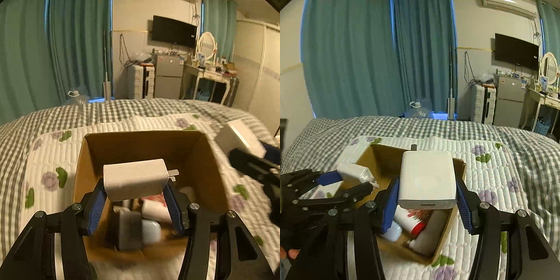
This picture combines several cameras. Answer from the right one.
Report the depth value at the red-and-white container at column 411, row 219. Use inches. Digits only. 9.0
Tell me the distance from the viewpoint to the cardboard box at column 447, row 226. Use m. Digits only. 0.159
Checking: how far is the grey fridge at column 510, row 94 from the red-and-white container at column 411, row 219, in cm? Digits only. 176.6
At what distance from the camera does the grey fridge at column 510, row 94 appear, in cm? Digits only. 132.5
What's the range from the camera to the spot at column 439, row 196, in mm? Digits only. 100
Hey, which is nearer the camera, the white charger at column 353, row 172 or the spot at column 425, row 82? white charger at column 353, row 172
